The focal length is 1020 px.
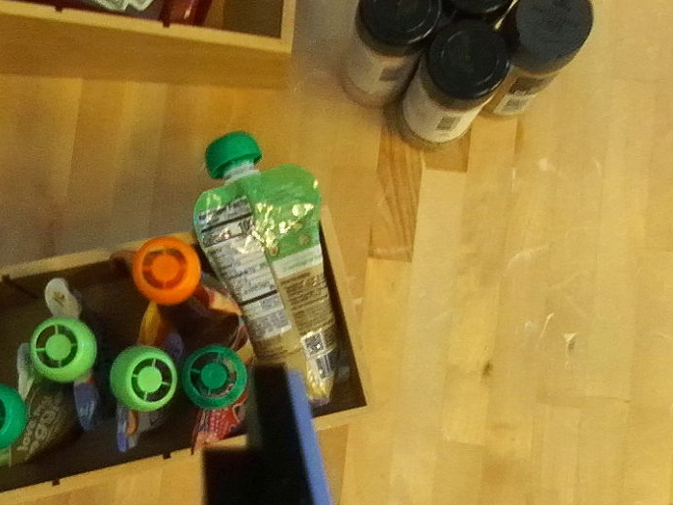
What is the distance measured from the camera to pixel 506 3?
58.5 cm

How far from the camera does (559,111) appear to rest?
68.7cm

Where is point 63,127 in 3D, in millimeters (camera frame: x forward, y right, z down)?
(651, -179, -82)

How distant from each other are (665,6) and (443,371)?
0.27 m

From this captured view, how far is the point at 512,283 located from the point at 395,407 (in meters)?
0.11

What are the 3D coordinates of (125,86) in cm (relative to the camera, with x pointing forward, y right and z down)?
(66.0, -13.8, -10.9)

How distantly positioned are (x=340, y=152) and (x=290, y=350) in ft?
0.47

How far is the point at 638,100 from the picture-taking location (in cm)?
69.3

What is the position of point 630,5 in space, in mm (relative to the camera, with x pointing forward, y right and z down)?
(704, 182, -155)

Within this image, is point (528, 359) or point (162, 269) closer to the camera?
point (162, 269)

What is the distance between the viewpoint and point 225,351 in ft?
1.91

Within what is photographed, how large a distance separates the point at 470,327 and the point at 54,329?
0.852 feet

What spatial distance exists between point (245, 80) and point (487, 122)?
0.514ft

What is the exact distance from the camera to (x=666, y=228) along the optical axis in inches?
26.75

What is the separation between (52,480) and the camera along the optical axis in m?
0.58

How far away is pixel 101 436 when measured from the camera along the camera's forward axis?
2.008 ft

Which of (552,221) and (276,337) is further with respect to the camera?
(552,221)

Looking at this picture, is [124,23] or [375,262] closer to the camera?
[124,23]

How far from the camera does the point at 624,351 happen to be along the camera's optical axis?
2.173 feet

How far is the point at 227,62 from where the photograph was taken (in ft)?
2.04

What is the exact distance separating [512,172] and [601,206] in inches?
2.30
